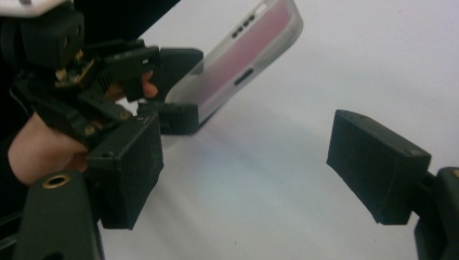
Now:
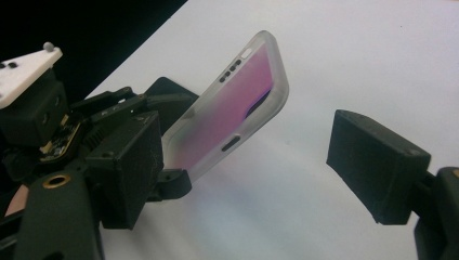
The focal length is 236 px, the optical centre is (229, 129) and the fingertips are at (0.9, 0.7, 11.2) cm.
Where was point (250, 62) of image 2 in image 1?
[263, 18]
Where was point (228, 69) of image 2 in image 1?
[241, 25]
